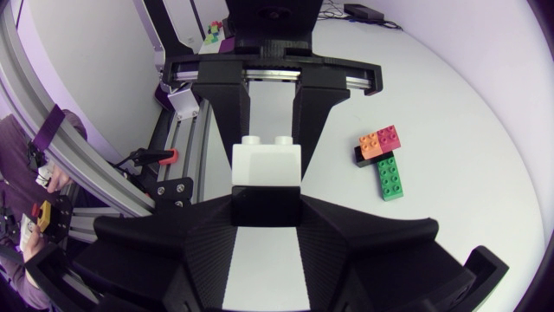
Would you say the surface at [424, 149] is behind the surface at [246, 73], depth-wise, from the camera's view? Yes or no?
Yes.
Could you estimate how far the surface at [240, 40] is from the camera (m)? Roughly is fine.
About 0.11 m.
What depth does the camera see the surface at [228, 202] at (m)? Roughly is fine.
About 0.09 m.
